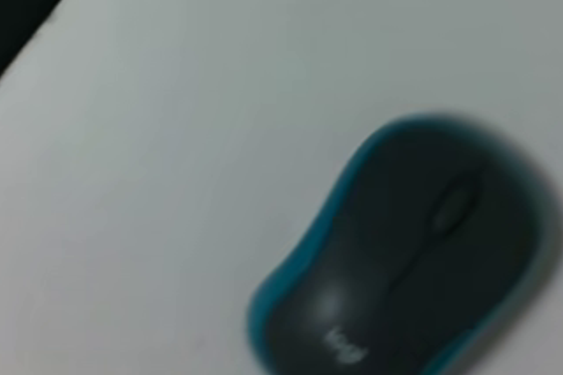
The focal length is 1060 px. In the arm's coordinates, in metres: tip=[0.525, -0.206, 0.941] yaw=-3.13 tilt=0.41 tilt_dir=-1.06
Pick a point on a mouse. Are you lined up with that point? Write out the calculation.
Mouse: at (426, 247)
Going straight down, the gripper lands at: (421, 167)
Offset right in the picture ~ 0.002 m
Offset up in the picture ~ -0.021 m
Picture right, in the arm's axes = (cos(yaw), sin(yaw)) = (cos(-3.13), sin(-3.13)) = (-1.000, -0.012)
Picture up, in the arm's axes = (-sin(yaw), cos(yaw)) = (0.012, -1.000)
Move = offset right * picture right + offset up * picture up = 0.002 * (-1.000, -0.012) + (-0.021) * (0.012, -1.000) = (-0.002, 0.021) m
Target = tip + move = (0.525, -0.206) + (-0.002, 0.021) = (0.523, -0.185) m
Length of the move = sqrt((-0.002)**2 + 0.021**2) = 0.021 m
Lined up (within 0.02 m)? 0.021 >= 0.02, so no
